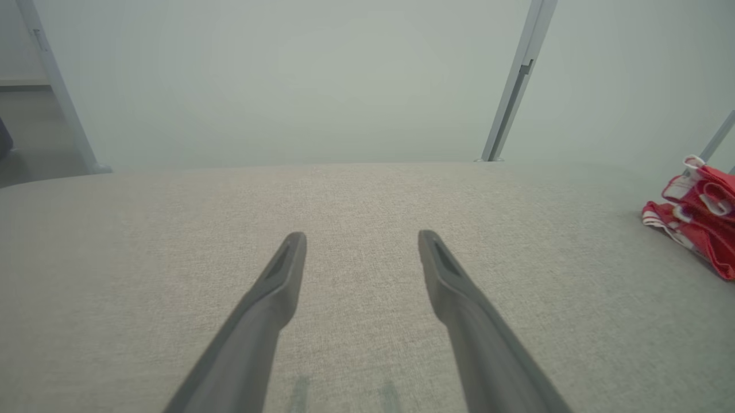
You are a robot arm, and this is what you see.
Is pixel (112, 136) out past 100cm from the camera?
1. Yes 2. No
2
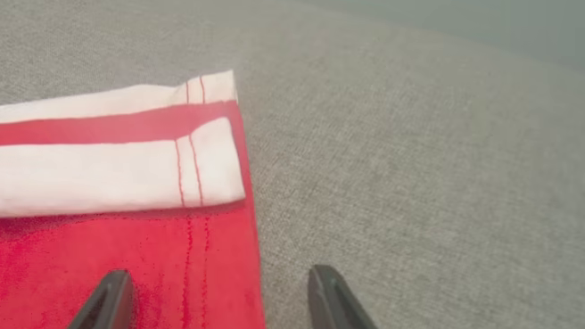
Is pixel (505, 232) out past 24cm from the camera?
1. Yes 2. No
2
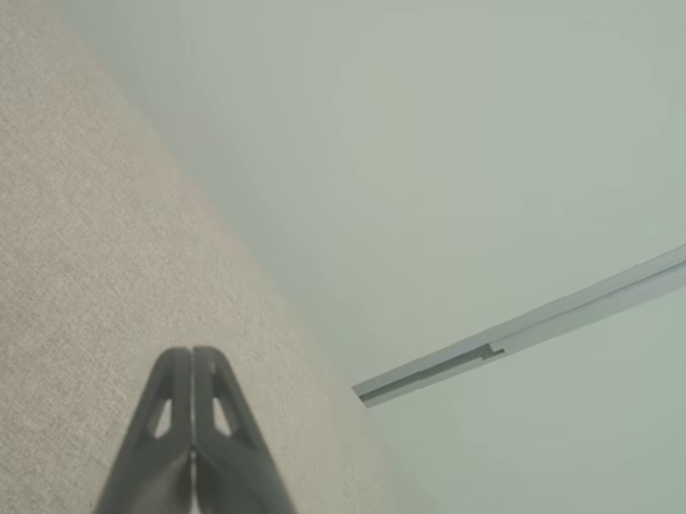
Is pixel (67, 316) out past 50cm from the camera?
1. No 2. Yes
1
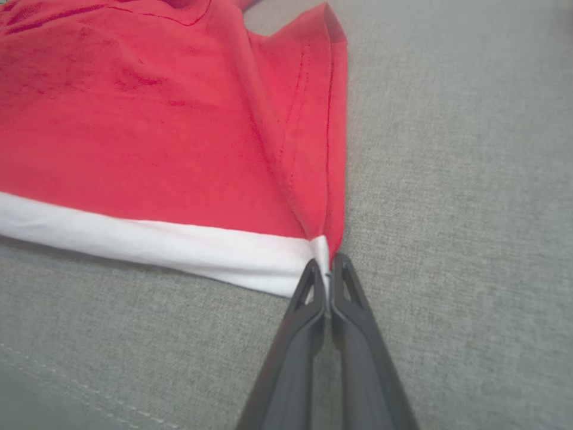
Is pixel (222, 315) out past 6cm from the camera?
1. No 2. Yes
2
